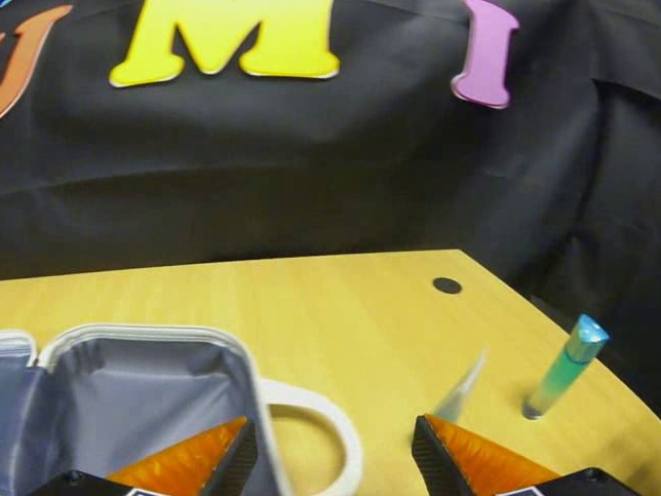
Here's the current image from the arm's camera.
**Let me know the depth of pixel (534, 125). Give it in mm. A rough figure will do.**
About 597 mm.

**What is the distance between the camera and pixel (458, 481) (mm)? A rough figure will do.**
About 73 mm.

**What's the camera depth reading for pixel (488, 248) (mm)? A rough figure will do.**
About 693 mm.

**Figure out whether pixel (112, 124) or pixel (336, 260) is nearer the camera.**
Pixel (112, 124).

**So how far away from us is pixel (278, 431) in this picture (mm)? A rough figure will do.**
About 242 mm.

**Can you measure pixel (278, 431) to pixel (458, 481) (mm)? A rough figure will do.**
About 214 mm.

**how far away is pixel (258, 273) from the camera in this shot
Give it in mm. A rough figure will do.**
About 519 mm.

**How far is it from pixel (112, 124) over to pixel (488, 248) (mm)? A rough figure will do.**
About 779 mm.

